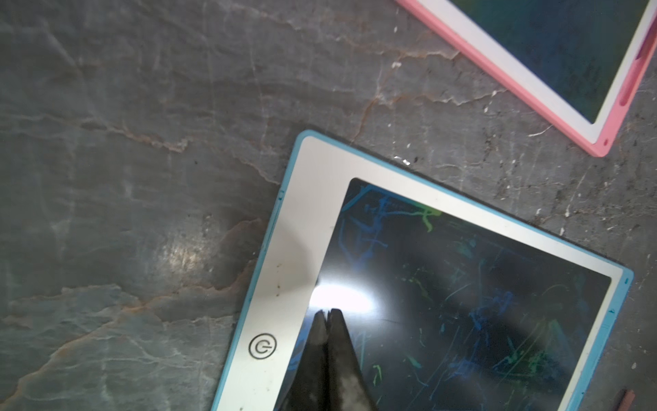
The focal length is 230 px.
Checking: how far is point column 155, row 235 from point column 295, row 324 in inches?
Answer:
3 inches
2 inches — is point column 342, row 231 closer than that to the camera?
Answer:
nope
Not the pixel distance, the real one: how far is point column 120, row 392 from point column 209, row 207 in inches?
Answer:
3 inches
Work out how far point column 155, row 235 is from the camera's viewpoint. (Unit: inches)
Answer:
4 inches
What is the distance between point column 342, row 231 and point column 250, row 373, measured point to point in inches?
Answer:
3 inches
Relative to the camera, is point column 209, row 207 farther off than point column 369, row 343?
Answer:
nope
